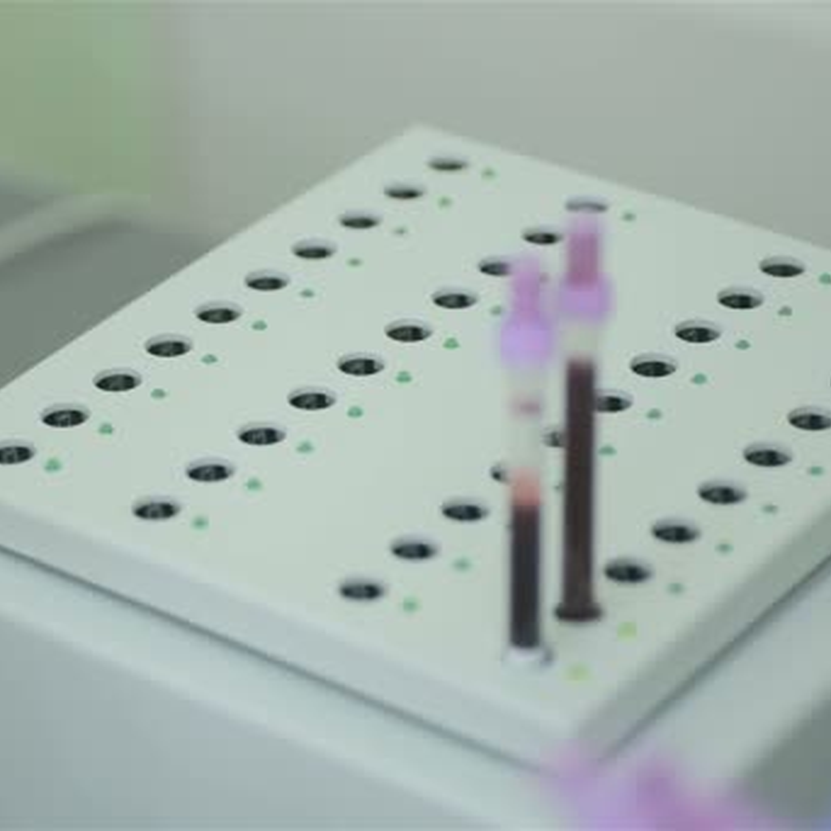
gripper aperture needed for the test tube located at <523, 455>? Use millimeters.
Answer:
9 millimeters.
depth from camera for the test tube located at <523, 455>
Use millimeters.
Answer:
978 millimeters.
